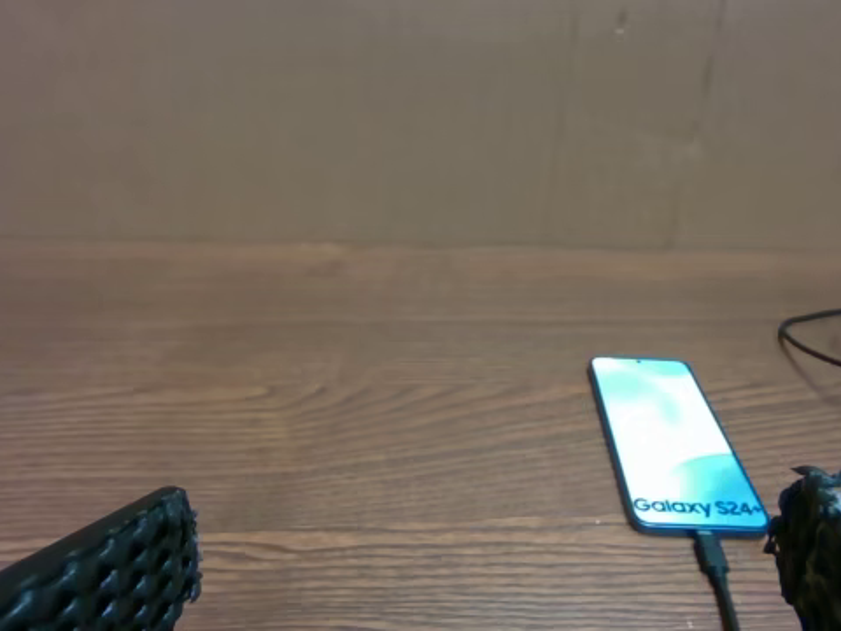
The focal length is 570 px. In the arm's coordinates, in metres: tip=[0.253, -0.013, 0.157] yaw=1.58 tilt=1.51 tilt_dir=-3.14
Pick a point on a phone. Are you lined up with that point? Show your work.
Phone: pixel (689, 493)
Spot straight below the gripper: below the picture
Offset right in the picture ≈ 0.138 m
Offset up in the picture ≈ 0.163 m
Picture right, in the arm's axes = (cos(yaw), sin(yaw)) = (cos(1.58), sin(1.58)) = (-0.009, 1.000)
Picture up, in the arm's axes = (-sin(yaw), cos(yaw)) = (-1.000, -0.009)
Move = offset right × picture right + offset up × picture up = 0.138 × (-0.009, 1.000) + 0.163 × (-1.000, -0.009) = (-0.164, 0.137) m
New position = tip + move = (0.253, -0.013) + (-0.164, 0.137) = (0.089, 0.124) m
Length of the move = √((-0.164)² + 0.137²) = 0.214 m
Lined up (within 0.02 m)? 0.214 ≥ 0.02, so no
